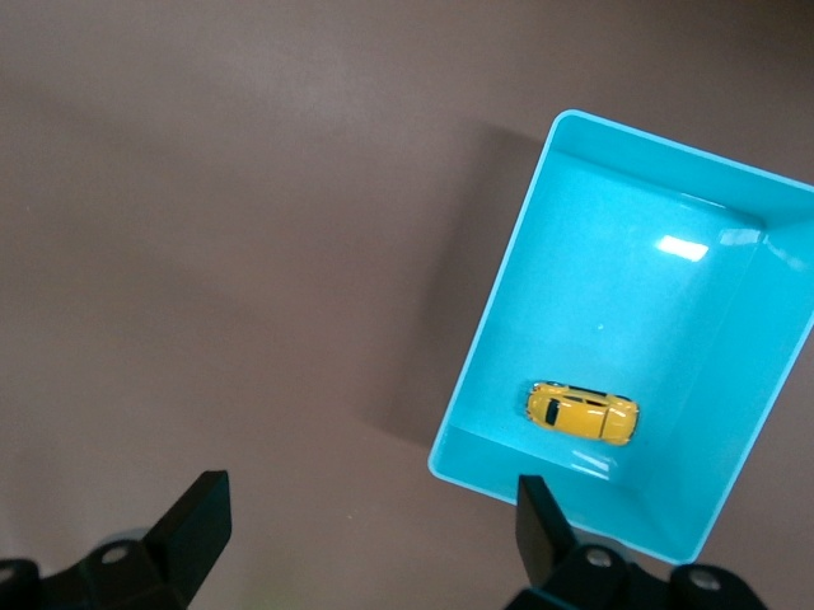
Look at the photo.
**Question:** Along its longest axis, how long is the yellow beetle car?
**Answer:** 10.4 cm

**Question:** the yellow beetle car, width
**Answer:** 4.6 cm

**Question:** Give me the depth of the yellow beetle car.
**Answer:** 46.8 cm

